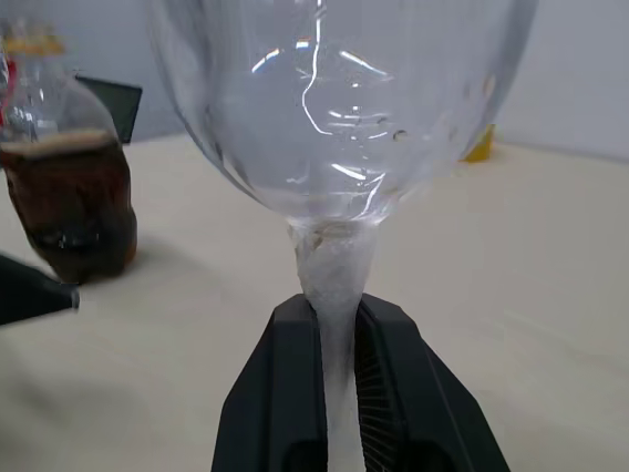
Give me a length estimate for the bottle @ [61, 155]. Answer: 6.2 inches
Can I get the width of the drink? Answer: 2.7 inches
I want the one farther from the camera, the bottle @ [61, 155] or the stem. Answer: The bottle
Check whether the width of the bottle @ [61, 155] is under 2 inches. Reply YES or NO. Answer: NO
